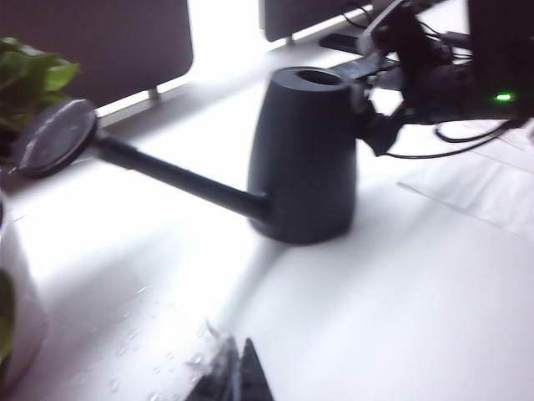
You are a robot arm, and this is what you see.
> How far does the hand need to go straight ahead to be even with the can at (304, 154)?
0.293 meters.
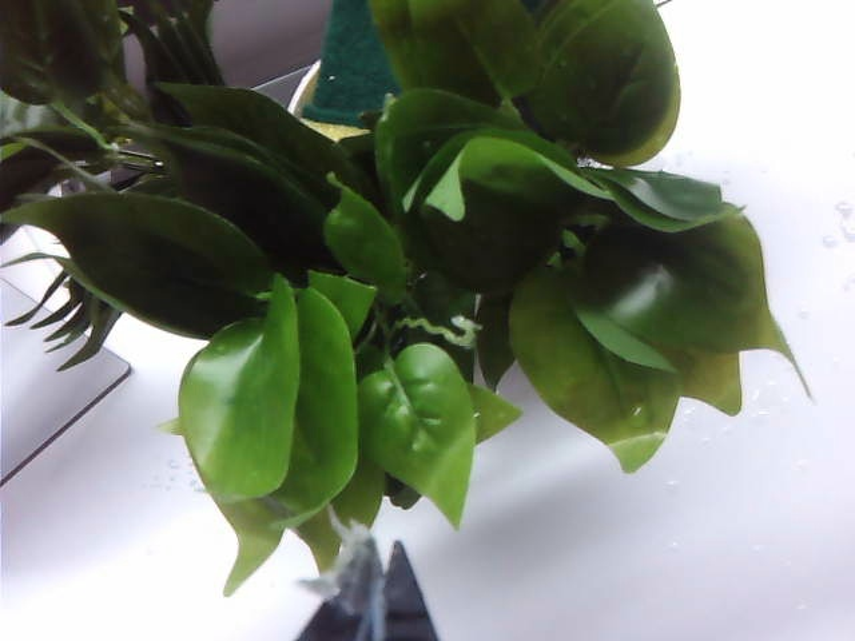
> How far does the hand need to go straight ahead to be even with the potted plant at (441, 227)?
0.088 meters.
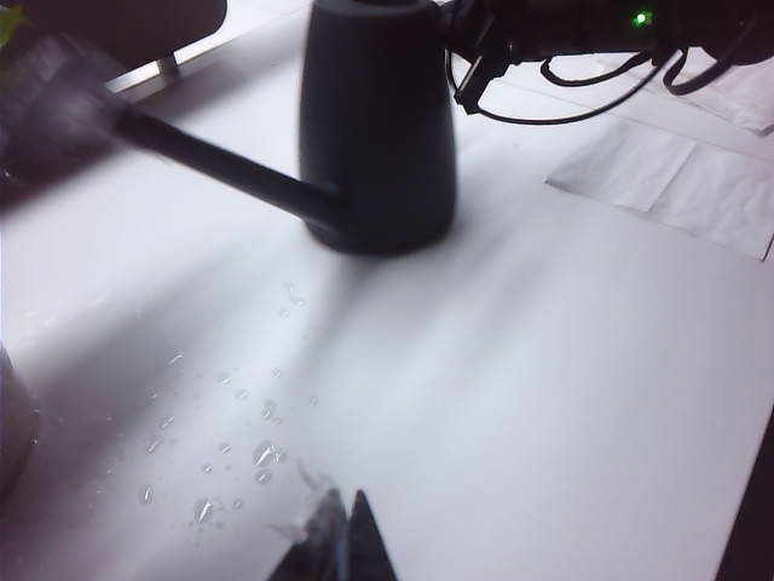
> How far does the hand need to go straight ahead to be even with the small green light at (640, 18)?
0.323 meters.
